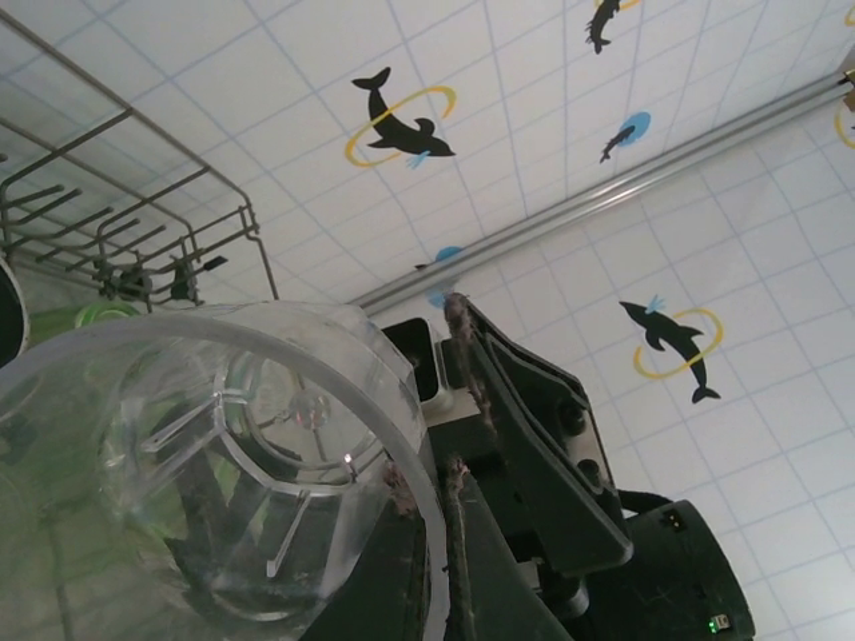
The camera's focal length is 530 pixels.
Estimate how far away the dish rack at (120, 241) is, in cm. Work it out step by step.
Actual span ≈ 16.2 cm
Edge pixels: (48, 275), (159, 126)
Apparent span = √((159 - 48)² + (275 - 126)²) = 186 px
Distance from the camera = focal length · actual span / apparent span = 530 · 16.2 / 186 = 46.2 cm
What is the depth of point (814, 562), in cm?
66.4
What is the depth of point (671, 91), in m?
0.659
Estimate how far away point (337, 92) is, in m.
0.467
